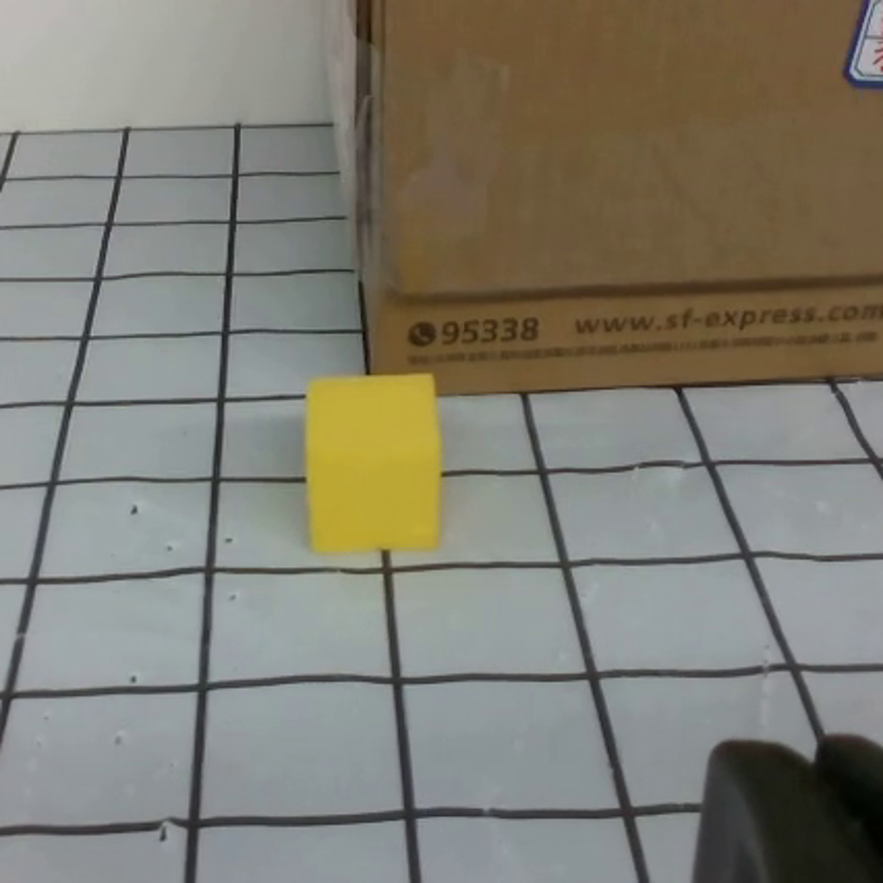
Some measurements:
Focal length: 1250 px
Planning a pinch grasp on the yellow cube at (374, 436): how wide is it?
approx. 35 mm

